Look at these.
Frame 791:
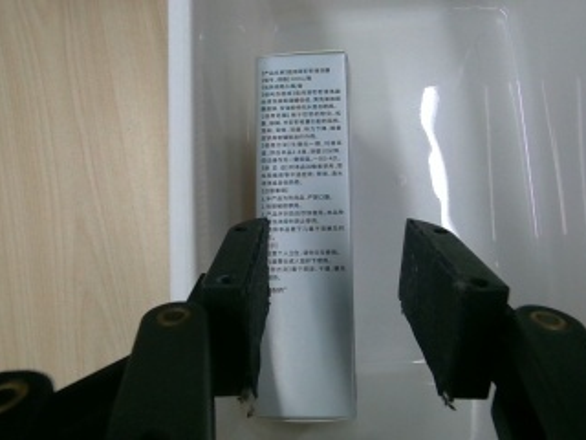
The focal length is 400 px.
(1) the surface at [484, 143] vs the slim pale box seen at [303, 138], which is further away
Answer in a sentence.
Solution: The surface at [484, 143] is the farther one.
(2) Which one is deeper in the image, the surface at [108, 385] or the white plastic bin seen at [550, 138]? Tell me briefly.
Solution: Farther: the white plastic bin seen at [550, 138]
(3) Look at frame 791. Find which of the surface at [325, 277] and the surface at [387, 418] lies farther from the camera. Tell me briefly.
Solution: The surface at [387, 418].
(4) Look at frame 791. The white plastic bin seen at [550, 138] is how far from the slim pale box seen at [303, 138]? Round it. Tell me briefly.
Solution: Straight line: 17 cm.
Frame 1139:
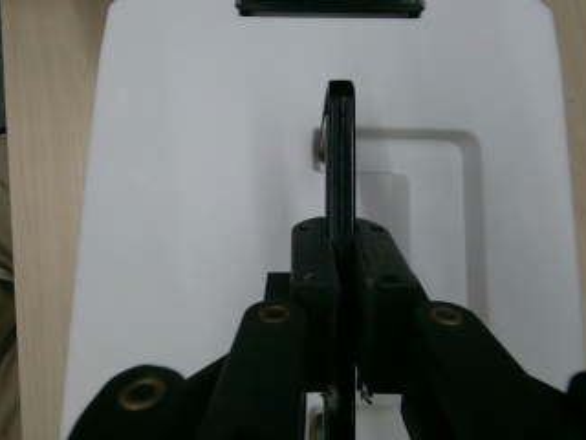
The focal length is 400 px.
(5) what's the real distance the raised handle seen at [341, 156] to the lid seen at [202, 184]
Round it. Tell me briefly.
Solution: About 6 cm, straight-line.
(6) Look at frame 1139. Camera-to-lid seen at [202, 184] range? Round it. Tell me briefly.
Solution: Looks like 12 cm.
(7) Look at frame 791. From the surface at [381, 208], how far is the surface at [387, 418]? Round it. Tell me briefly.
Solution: Approximately 12 cm.
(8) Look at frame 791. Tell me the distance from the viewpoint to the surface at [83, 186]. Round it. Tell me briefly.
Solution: 25 cm from the camera.
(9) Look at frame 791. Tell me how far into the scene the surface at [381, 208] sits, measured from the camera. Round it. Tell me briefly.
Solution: Estimated at 24 cm.
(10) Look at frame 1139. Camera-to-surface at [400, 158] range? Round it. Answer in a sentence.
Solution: The camera is 13 cm from the surface at [400, 158].
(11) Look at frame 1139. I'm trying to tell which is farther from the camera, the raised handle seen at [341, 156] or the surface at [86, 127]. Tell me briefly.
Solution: The surface at [86, 127], by depth.
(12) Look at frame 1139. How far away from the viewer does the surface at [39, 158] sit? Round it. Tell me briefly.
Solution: 34 cm or so.
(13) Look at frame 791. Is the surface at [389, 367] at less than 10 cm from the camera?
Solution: no
